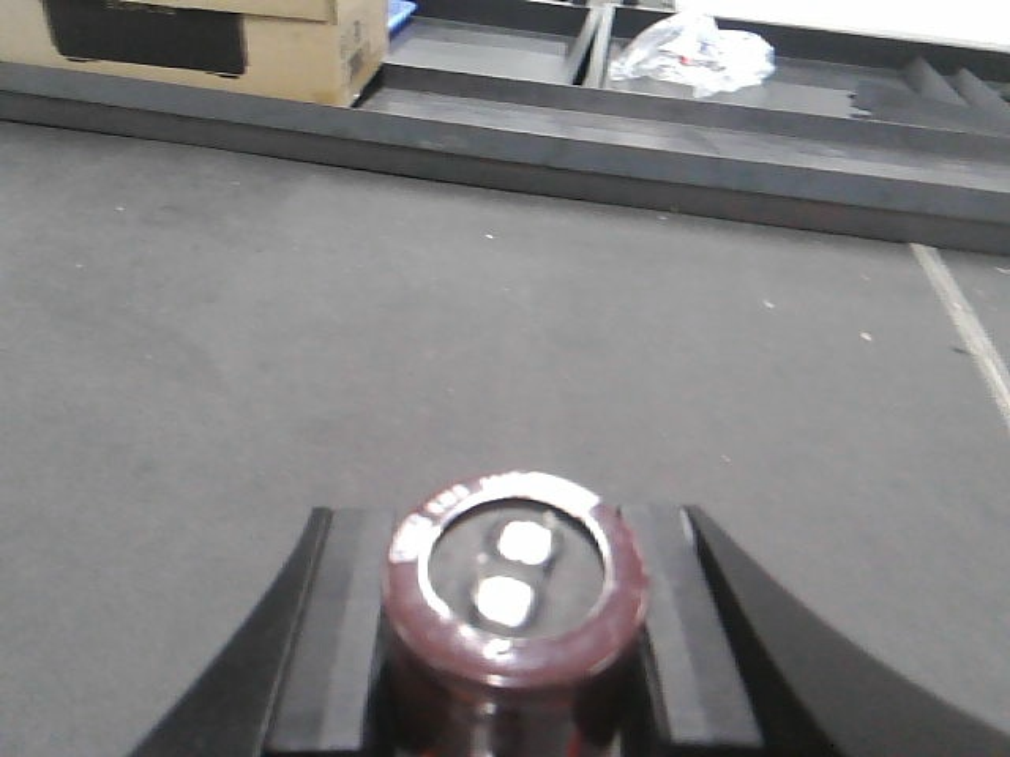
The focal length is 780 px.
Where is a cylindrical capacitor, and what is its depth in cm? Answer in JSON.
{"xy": [516, 584], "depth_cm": 9.1}
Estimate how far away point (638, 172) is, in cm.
94.3
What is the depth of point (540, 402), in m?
0.666
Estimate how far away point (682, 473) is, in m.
0.615
